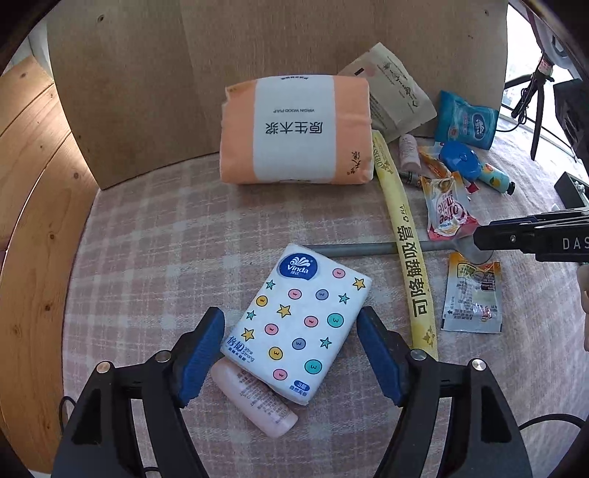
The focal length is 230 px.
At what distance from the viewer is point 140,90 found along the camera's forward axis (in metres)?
0.14

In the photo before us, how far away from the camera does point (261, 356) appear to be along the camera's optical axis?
0.10 meters

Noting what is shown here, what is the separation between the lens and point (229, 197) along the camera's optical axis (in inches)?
7.21

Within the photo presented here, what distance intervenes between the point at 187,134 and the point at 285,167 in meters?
0.13

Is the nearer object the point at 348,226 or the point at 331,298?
the point at 331,298

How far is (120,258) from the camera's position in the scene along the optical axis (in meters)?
0.16

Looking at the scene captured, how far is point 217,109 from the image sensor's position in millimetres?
176

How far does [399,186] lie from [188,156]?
0.21m

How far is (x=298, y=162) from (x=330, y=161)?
0.02 meters

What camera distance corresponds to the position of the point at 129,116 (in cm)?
15.7

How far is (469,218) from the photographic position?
0.503ft

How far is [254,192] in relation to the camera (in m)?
0.18

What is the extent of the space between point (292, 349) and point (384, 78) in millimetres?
223

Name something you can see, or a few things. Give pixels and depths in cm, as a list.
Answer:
- long yellow straw packet (409, 257): 13.1 cm
- white Vinda tissue pack (298, 324): 10.6 cm
- pink tube (254, 401): 9.6 cm

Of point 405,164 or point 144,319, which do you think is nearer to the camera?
point 144,319

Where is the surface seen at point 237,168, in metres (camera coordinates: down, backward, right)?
(-0.056, -0.147, -0.037)

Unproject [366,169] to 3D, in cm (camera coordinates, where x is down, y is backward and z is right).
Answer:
(-5.4, -14.1, 5.1)

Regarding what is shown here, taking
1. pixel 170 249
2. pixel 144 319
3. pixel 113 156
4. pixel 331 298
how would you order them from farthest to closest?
pixel 113 156
pixel 170 249
pixel 144 319
pixel 331 298
